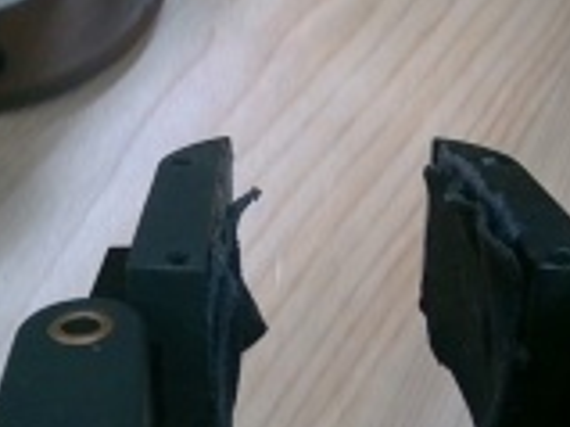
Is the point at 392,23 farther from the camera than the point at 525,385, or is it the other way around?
The point at 392,23
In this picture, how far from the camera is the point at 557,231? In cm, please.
Approximately 8.2 centimeters
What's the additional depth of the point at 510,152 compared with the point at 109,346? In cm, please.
Approximately 14.3 centimeters
